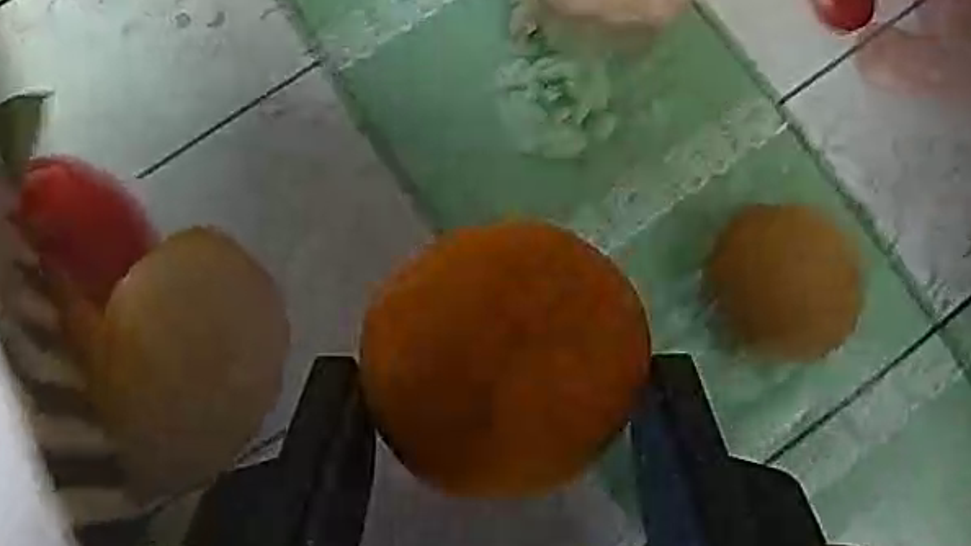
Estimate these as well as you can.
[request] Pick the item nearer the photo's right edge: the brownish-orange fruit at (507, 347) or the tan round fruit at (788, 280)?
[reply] the tan round fruit
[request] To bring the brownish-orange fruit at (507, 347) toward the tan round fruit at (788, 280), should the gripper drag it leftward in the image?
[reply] no
